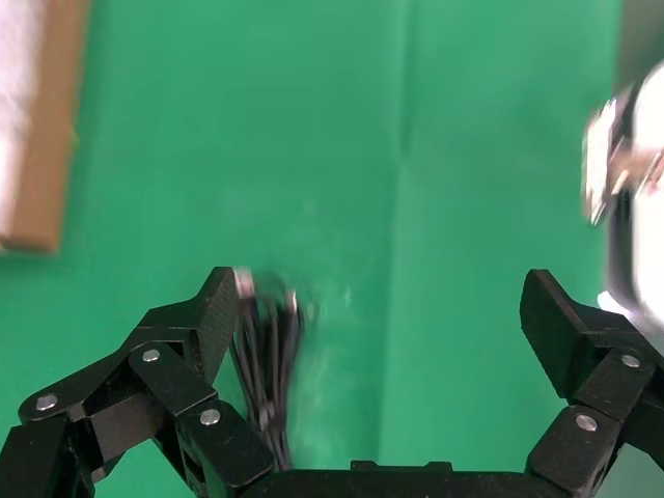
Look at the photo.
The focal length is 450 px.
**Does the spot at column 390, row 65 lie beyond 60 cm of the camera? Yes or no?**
No

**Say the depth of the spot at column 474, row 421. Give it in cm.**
Roughly 30.4 cm from the viewpoint.

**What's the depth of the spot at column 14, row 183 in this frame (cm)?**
It's 31.9 cm away.

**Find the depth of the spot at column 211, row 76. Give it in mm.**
338 mm from the camera.

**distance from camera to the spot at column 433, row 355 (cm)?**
Its depth is about 30.9 cm.

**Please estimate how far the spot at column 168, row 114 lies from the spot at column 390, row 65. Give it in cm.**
I get 16.7 cm.

